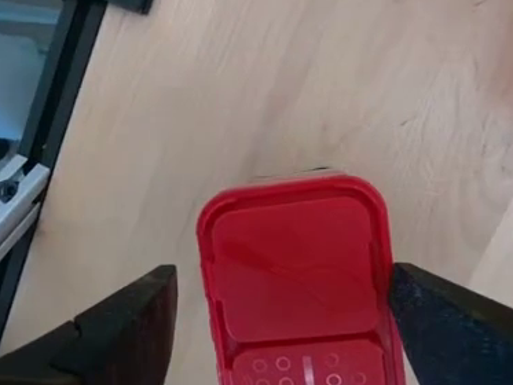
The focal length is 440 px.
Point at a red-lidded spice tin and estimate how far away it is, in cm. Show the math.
Pixel: (300, 299)
Edge pixels: (209, 316), (387, 295)
Apparent size = sqrt((387 - 209)^2 + (316 - 295)^2) = 179 px
Real size ≈ 4.3 cm
Distance from the camera = focal length * real size / apparent size = 440 * 4.3 / 179 = 10.6 cm
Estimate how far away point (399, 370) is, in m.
0.106
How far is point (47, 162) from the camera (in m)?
0.202
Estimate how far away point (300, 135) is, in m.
0.181
